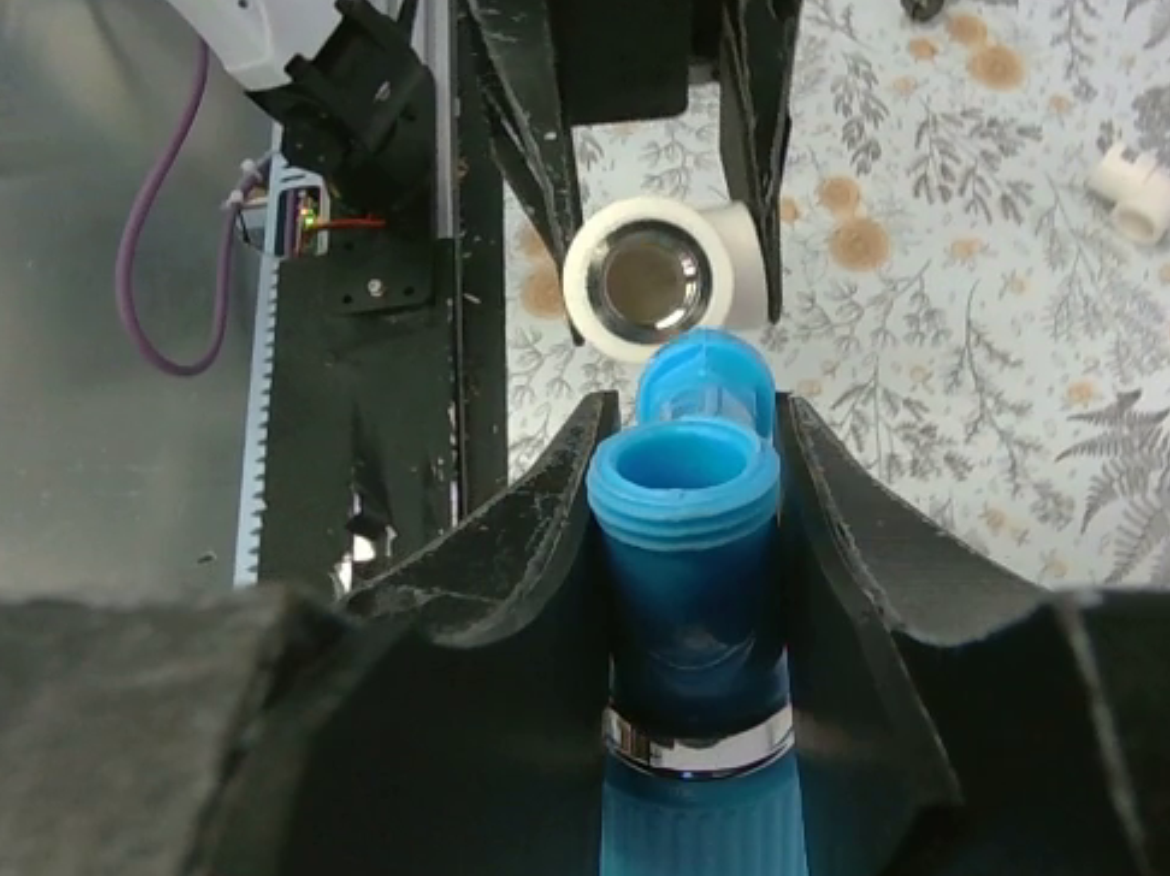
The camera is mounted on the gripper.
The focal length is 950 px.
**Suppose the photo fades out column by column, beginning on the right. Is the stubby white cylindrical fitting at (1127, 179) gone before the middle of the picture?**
Yes

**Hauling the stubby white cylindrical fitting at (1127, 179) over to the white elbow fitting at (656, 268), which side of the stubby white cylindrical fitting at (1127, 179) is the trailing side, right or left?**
Right

